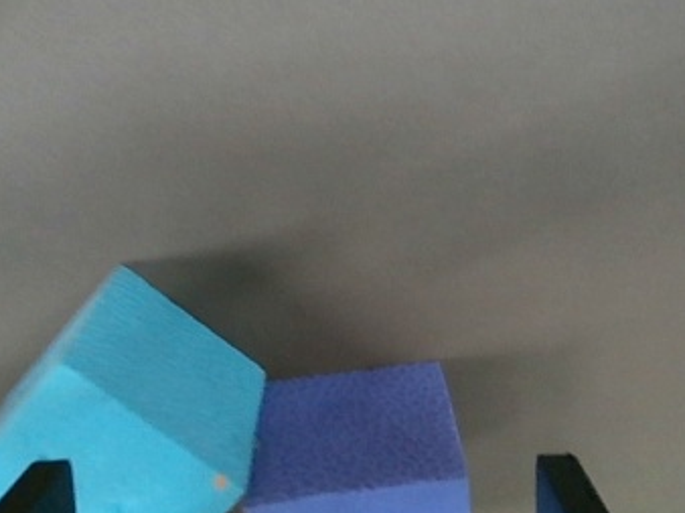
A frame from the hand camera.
Operator: In a left-right flipped copy of this picture, which side would the light blue cube @ <136, 396> be on relative to the purple block @ <357, 503>, left or right?
Robot: right
Operator: Which direction, left or right, is a sideways-moving arm going if it passes over the light blue cube @ <136, 396> before the purple block @ <357, 503>?
Robot: right
